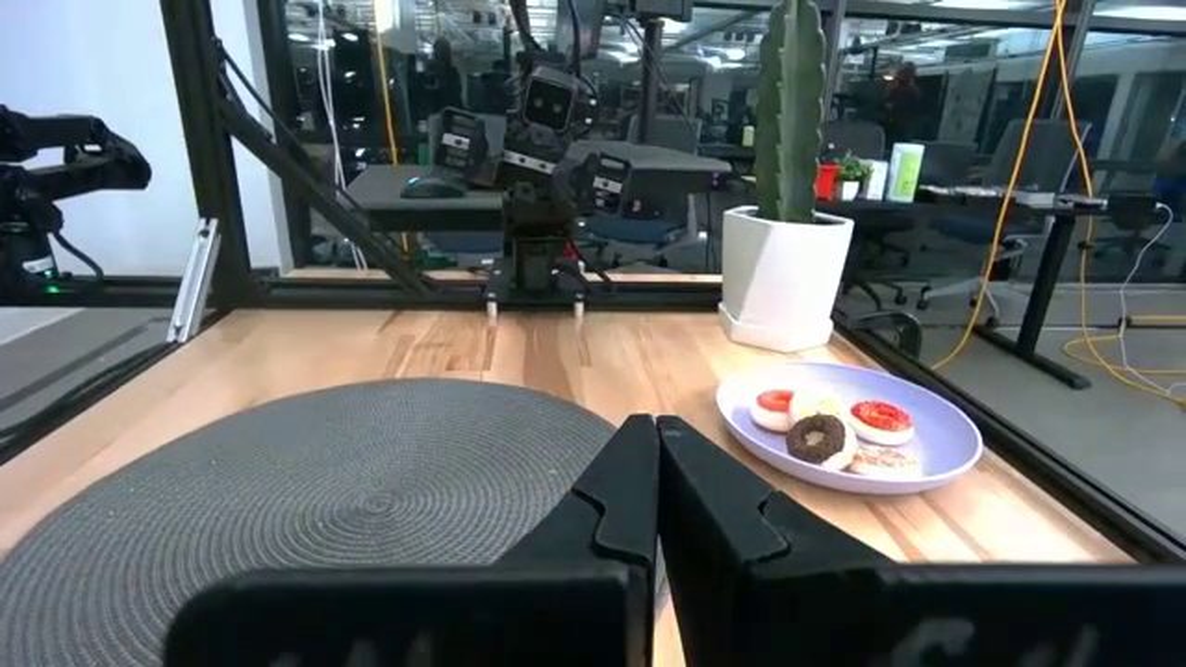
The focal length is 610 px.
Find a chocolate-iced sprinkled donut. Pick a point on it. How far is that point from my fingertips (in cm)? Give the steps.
Where the fingertips would meet: at (662, 439), depth ≈ 10.9 cm
Chocolate-iced sprinkled donut: at (818, 434), depth ≈ 42.5 cm
Ahead = object depth - fingertip depth = 42.5 - 10.9 = 31.6 cm
Right of the fingertips ≈ 14.0 cm
Down from the fingertips ≈ 5.1 cm
Straight-line distance = √(ahead² + right² + down²) = √(31.6² + 14.0² + 5.1²) = 34.9 cm
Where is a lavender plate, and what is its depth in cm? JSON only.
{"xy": [946, 445], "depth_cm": 45.3}
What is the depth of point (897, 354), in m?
0.638
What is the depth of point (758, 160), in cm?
66.3
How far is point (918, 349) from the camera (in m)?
0.681
